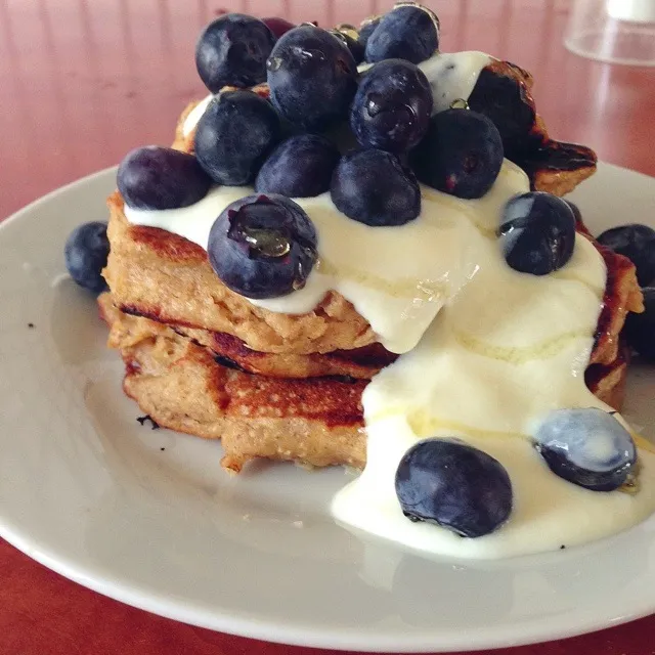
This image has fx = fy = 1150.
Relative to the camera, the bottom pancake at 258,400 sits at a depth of 189 millimetres.
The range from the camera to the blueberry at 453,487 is 163 millimetres.
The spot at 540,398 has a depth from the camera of 179 millimetres.
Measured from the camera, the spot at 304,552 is 166 millimetres away.
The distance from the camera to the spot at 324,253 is 175 millimetres.
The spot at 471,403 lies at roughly 176 millimetres from the camera.
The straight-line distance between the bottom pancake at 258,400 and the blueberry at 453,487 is 41 millimetres.
